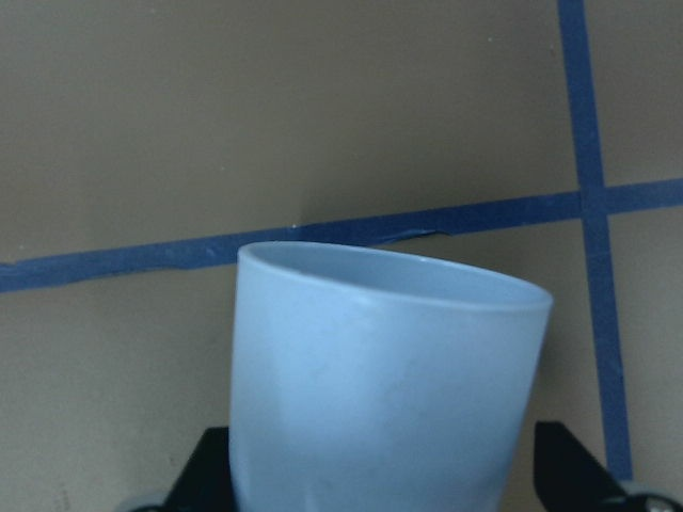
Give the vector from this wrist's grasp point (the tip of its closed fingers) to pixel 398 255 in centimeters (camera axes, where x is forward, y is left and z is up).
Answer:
(0.4, -0.6, 5.9)

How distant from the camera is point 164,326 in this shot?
16.5 centimetres

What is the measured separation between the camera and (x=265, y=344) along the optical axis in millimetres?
115

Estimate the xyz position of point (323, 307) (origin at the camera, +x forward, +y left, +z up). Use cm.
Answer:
(10.7, 0.4, -1.1)

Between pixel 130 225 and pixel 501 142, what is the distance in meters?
0.130

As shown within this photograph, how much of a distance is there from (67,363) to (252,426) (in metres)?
0.082

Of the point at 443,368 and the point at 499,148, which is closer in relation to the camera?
the point at 443,368

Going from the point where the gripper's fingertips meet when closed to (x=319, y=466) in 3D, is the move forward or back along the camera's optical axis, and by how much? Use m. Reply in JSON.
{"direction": "back", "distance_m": 0.053}

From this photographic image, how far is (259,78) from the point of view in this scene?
0.540 feet

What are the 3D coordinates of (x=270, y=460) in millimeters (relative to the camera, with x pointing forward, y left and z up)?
(113, 17, -46)

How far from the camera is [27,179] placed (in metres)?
0.158

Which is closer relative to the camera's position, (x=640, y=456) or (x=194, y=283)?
(x=194, y=283)

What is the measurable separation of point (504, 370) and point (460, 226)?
0.064 meters

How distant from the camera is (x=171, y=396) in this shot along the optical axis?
16.6cm

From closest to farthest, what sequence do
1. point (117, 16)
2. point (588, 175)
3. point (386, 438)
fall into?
point (386, 438)
point (117, 16)
point (588, 175)

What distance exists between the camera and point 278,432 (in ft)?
0.366

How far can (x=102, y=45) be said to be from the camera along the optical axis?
158mm

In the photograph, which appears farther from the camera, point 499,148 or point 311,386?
point 499,148

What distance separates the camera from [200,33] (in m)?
0.162

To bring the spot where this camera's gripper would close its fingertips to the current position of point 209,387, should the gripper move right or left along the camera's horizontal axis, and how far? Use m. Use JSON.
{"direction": "left", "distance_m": 0.057}

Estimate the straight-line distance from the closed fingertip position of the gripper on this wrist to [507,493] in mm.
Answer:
60

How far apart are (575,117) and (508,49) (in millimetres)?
35

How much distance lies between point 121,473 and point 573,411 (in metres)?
0.162

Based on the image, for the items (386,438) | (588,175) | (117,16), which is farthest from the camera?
(588,175)

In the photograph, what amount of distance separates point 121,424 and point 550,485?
134 mm

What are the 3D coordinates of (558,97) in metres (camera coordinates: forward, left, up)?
(0.177, -0.077, 0.057)

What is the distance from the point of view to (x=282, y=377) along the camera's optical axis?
0.363ft
